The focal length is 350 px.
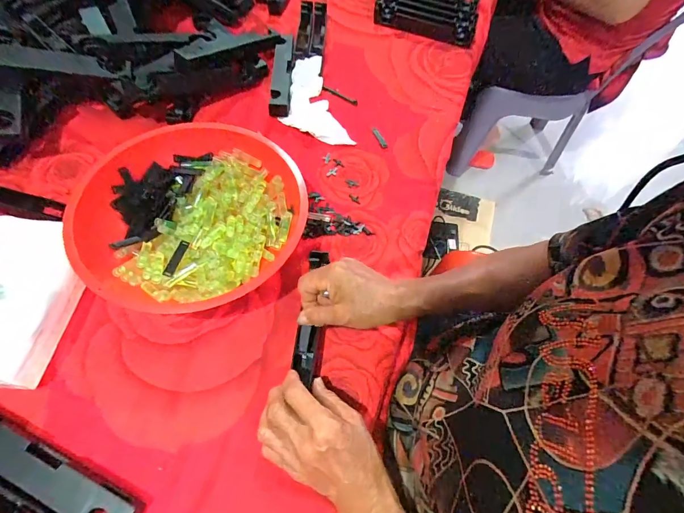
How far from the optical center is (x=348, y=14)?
72.4 centimetres

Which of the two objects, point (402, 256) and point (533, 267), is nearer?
point (533, 267)

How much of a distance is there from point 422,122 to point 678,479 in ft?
1.849

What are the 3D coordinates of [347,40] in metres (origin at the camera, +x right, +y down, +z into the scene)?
(0.010, -0.424, 0.682)

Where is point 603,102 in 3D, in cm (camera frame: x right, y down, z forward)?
(71.6, -42.2, 95.3)

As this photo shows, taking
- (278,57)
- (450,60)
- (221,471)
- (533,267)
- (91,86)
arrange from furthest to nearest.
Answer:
(450,60)
(278,57)
(91,86)
(533,267)
(221,471)

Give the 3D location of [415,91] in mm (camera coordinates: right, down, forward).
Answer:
(133, -300, 633)

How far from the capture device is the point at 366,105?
603 mm

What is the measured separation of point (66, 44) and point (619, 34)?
3.437 feet

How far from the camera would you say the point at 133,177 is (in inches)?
17.10

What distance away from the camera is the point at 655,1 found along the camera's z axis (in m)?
0.693

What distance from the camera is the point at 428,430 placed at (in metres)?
0.312

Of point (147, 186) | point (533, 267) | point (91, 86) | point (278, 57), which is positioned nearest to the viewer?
point (533, 267)

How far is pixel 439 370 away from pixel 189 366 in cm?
25.9

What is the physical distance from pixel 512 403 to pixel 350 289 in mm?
164

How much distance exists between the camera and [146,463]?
0.328 m

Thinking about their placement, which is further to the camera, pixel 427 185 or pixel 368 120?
pixel 368 120

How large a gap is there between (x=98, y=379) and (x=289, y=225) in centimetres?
25.8

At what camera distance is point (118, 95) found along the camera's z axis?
1.737 feet

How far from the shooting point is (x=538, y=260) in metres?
0.374

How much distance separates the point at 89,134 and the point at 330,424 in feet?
1.828

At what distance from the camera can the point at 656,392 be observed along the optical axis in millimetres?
164

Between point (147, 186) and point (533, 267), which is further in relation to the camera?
point (147, 186)
